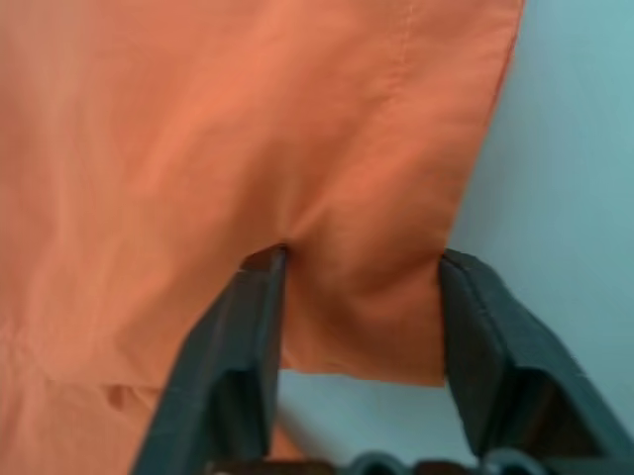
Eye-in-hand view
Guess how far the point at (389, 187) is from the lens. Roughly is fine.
Roughly 8 centimetres from the viewpoint.
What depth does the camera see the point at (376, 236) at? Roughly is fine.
It's 8 centimetres away.
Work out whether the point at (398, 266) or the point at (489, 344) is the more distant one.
The point at (398, 266), by depth.
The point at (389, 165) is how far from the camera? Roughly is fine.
Its depth is about 8 centimetres.
